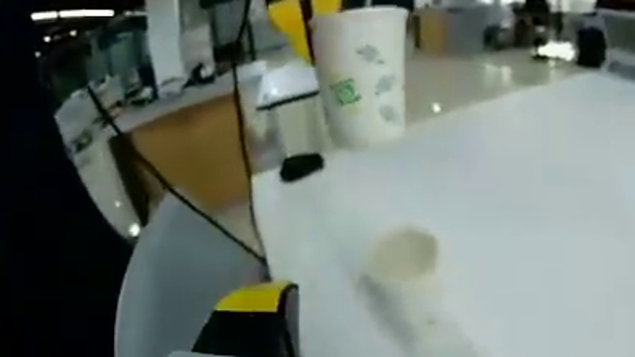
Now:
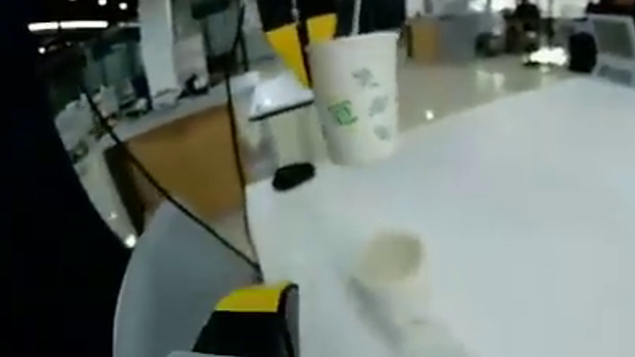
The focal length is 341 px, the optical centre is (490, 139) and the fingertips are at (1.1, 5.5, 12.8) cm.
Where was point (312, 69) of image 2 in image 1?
[315, 45]
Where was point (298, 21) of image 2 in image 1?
out of view
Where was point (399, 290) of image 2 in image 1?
[413, 288]
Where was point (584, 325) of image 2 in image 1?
[594, 324]
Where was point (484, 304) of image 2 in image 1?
[497, 302]
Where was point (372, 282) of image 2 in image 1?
[384, 279]
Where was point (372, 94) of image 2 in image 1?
[377, 71]
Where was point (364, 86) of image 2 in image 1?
[369, 62]
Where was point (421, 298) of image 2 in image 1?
[435, 296]
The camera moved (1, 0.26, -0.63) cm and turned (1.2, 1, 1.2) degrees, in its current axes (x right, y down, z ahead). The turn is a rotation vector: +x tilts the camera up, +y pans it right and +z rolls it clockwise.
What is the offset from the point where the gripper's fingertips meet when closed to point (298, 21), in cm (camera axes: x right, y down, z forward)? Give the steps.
Match in image 1: out of view, so can't triangulate
Depth ≈ 18.4 cm
Right of the camera ≈ -12.3 cm
Down from the camera ≈ -7.6 cm
Offset = (right, down, depth) - fingertips = (-12.3, -7.6, 18.4) - (1.1, 5.5, 12.8) = (-13.4, -13.1, 5.6) cm
Between the fingers? no
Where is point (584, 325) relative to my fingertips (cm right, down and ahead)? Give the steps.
Match in image 1: (594, 324)
Lens distortion: too large to triangulate
Depth ≈ 30.8 cm
Right of the camera ≈ 9.8 cm
Down from the camera ≈ 19.4 cm
Offset = (right, down, depth) - fingertips = (9.8, 19.4, 30.8) - (1.1, 5.5, 12.8) = (8.7, 13.9, 18.0) cm
Between the fingers? no
